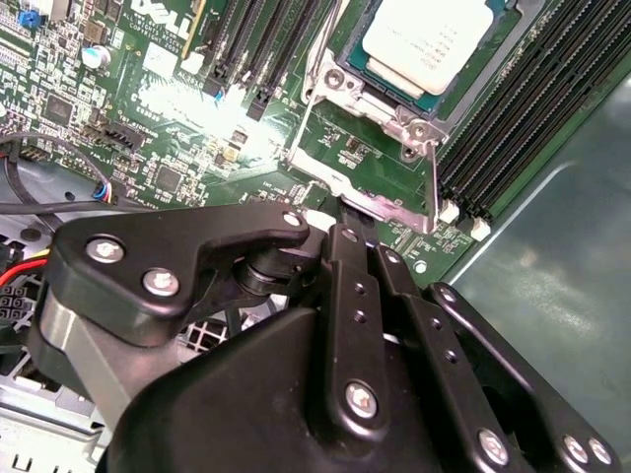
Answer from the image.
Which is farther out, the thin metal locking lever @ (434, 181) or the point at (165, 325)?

the thin metal locking lever @ (434, 181)

